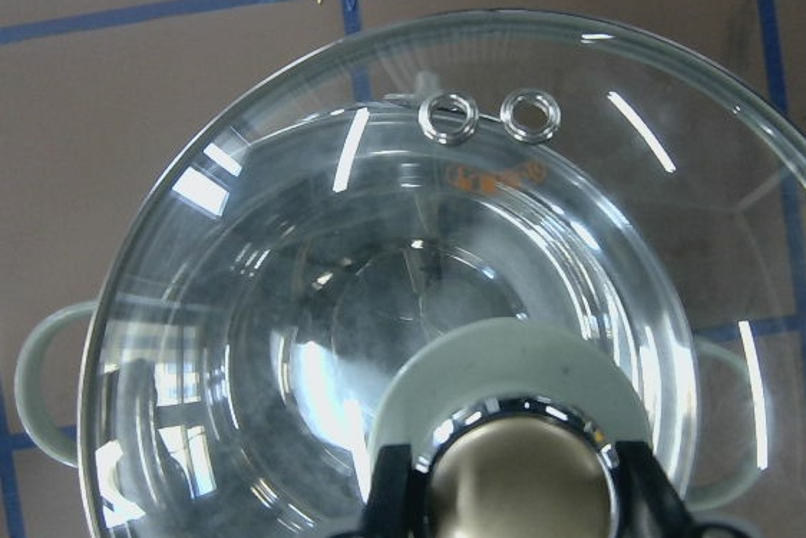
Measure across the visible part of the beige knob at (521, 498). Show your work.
True size ≈ 3.7 cm
Edges: (429, 498), (610, 498)
Apparent size = 610 − 429 = 181 px
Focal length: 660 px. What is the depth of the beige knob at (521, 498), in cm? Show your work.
Depth = focal length × true size ÷ apparent size = 660 × 3.7 ÷ 181 = 13.5 cm
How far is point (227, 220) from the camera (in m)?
0.217
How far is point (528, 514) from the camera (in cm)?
13.6
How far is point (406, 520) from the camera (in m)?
0.137
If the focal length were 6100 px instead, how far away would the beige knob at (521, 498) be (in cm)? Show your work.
Depth = focal length × true size ÷ apparent size = 6100 × 3.7 ÷ 181 = 124.7 cm
